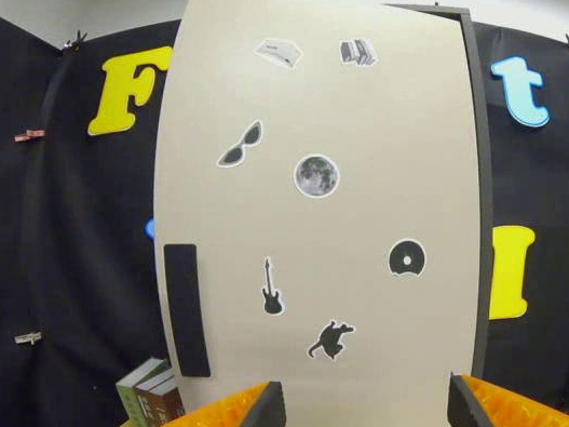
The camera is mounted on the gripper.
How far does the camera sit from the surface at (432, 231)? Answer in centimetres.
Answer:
34.6 centimeters
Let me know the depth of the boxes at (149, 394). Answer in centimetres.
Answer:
53.7 centimeters
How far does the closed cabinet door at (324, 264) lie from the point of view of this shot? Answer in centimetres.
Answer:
33.5 centimeters
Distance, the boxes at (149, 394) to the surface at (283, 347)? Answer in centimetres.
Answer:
39.8 centimeters
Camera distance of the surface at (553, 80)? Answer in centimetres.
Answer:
83.6 centimeters
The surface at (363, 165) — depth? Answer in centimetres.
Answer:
34.5 centimeters
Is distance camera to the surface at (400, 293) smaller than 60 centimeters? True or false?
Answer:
true
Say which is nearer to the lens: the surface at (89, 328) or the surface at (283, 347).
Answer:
the surface at (283, 347)
